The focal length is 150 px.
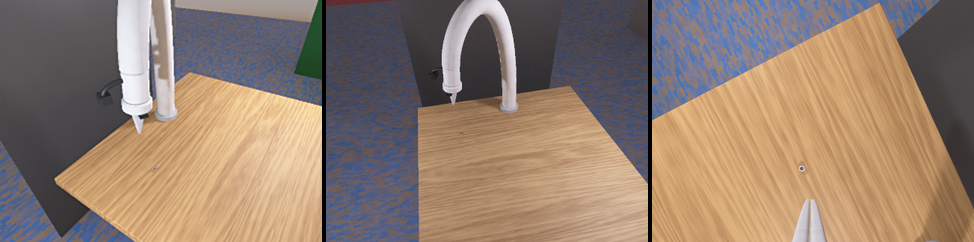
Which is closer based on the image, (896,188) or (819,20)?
(896,188)

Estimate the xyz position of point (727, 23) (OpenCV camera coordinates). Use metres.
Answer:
(-0.510, -0.579, 0.917)

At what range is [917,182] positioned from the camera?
0.271m

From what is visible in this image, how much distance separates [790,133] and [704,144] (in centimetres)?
15.7

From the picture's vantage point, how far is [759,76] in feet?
0.878

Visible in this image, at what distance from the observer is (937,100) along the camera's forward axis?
60.4cm

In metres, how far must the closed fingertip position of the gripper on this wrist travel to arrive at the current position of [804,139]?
0.152

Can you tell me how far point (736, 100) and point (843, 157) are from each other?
0.697ft

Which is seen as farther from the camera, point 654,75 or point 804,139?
point 654,75

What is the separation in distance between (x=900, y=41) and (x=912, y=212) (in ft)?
2.112

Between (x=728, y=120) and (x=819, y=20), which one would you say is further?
(x=819, y=20)

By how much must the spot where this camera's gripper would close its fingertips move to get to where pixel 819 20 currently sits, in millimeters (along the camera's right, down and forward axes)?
(42, -653, 779)

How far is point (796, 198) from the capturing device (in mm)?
278

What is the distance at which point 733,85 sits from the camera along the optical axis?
0.270 metres

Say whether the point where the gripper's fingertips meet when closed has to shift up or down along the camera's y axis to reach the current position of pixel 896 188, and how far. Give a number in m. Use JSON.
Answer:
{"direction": "down", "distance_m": 0.054}

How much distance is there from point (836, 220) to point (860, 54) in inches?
11.62

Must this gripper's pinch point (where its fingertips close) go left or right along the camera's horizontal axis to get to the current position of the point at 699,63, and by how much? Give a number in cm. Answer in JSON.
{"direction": "left", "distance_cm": 68.5}

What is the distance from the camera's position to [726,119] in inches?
10.76

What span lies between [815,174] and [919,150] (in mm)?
185

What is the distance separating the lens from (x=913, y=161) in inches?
10.61

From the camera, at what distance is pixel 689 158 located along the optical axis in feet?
0.915

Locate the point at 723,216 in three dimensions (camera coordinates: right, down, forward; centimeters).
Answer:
(-16.4, 17.5, 28.4)

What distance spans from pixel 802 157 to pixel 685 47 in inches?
44.12

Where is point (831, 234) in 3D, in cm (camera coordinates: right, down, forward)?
(3.4, 20.6, 28.0)

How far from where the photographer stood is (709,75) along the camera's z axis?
36.88 inches
